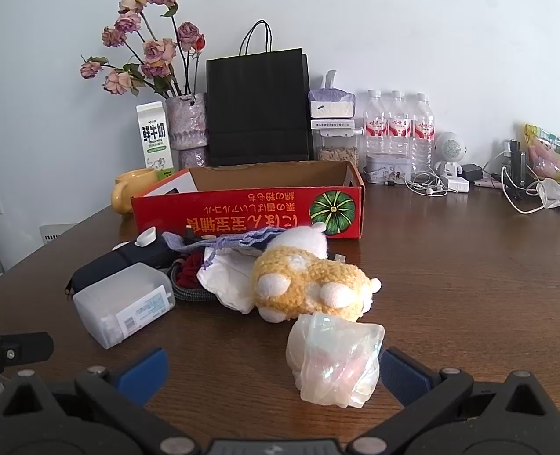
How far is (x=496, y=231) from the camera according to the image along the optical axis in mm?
461

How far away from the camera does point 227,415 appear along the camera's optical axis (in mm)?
187

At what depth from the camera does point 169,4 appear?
1.865ft

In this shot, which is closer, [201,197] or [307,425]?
[307,425]

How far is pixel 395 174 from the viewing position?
729mm

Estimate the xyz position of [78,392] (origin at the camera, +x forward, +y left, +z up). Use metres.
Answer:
(0.068, 0.055, -0.043)

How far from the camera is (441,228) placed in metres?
0.474

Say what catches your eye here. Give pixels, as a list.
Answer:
- crumpled clear bag (338, 358)

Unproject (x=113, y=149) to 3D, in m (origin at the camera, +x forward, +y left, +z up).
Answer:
(1.012, 0.573, 0.290)

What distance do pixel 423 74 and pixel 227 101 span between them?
51.8 cm

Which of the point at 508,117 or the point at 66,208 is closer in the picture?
the point at 508,117

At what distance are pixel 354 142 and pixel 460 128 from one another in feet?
1.066

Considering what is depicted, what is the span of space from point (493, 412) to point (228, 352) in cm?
22.0

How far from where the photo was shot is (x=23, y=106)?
1018 mm

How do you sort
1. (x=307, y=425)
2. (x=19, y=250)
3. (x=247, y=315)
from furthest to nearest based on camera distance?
(x=19, y=250)
(x=247, y=315)
(x=307, y=425)

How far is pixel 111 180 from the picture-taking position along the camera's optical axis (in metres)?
1.057

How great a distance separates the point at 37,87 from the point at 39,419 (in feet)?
4.807

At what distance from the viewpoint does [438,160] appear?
30.90 inches
